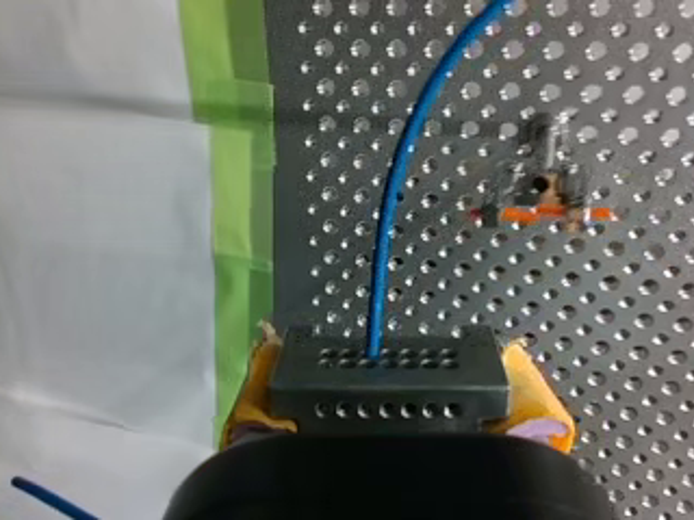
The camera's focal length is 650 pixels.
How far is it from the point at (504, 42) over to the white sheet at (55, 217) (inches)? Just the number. 12.5
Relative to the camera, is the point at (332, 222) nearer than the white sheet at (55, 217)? Yes
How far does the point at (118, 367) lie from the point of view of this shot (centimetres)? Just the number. 48.9
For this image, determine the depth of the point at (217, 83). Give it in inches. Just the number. 15.1
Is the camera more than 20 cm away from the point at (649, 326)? Yes
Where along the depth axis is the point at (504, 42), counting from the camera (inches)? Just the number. 13.0
